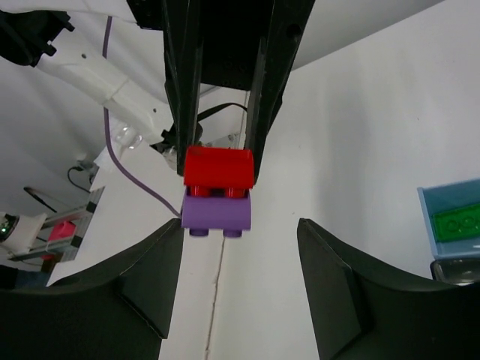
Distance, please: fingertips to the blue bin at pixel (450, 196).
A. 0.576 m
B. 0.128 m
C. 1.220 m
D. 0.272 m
D
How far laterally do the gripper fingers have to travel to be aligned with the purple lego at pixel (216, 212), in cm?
left by 1.0 cm
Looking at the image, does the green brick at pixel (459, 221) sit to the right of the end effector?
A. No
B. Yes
B
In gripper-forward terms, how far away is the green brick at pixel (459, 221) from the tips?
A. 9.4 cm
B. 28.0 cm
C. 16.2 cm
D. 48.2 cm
A
